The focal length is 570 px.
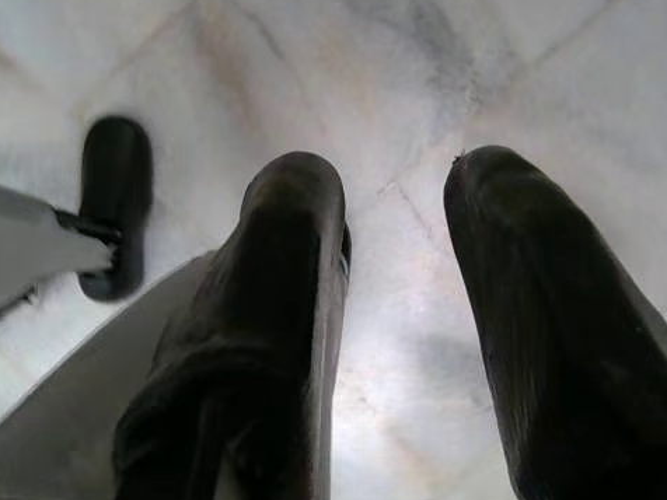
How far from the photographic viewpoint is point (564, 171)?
0.61 metres

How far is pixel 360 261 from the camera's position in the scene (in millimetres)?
615

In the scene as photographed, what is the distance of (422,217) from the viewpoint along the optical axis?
609 mm

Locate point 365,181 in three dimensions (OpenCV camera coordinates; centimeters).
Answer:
(3.4, -7.4, 60.2)

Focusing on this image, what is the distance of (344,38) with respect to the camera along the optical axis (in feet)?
1.90

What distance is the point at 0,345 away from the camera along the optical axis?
2.076ft

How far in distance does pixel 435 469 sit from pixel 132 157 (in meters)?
0.48

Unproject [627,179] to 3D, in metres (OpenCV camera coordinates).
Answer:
(0.333, -0.080, 0.611)

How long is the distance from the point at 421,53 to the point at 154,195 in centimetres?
31.8

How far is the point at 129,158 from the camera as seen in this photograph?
569 millimetres

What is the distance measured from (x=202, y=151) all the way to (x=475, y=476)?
1.588 ft

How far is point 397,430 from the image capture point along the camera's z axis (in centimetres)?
64.3

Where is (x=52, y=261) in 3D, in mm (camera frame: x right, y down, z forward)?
(-229, 9, 473)

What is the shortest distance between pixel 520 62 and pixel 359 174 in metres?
0.21

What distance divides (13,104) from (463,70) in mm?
465

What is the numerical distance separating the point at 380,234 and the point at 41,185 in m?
0.36

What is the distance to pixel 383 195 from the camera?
604 millimetres

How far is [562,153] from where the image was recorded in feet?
1.98
